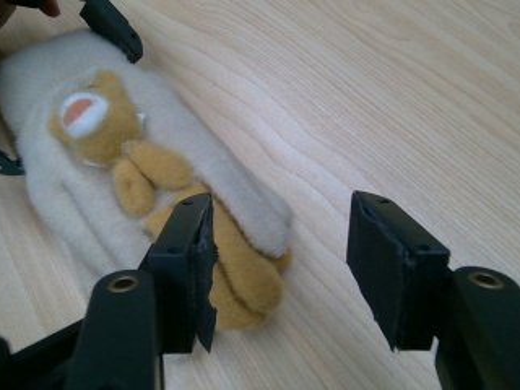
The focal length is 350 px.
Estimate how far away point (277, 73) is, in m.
0.230
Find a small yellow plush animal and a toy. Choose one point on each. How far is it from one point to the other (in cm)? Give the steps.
Small yellow plush animal: pixel (95, 125), depth ~ 15.6 cm
Toy: pixel (70, 93), depth ~ 17.5 cm
Difference in the image plane ~ 2.8 cm
Depth difference = 17.5 - 15.6 = 1.9 cm
Total distance = sqrt(difference in the image plane**2 + depth difference**2) = sqrt(2.8**2 + 1.9**2) = 3.4 cm
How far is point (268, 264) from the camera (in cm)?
16.2
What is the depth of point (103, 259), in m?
0.164
